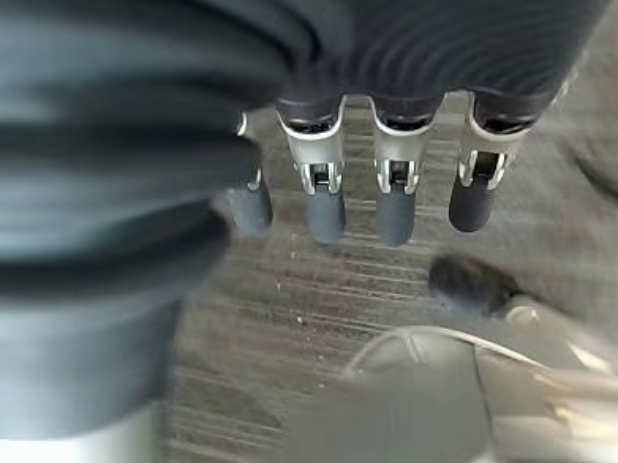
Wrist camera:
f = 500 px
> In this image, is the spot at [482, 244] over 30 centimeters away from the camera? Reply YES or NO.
YES
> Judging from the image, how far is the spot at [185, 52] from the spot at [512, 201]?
60.3 centimeters
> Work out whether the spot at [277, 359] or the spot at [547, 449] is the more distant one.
The spot at [277, 359]
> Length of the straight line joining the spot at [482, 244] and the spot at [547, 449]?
44.1 centimeters
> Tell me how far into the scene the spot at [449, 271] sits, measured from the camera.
61.4 centimeters
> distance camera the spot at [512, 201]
59.9 centimeters
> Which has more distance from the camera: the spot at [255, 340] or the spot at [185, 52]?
The spot at [255, 340]
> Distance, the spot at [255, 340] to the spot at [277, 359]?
4.3 centimeters
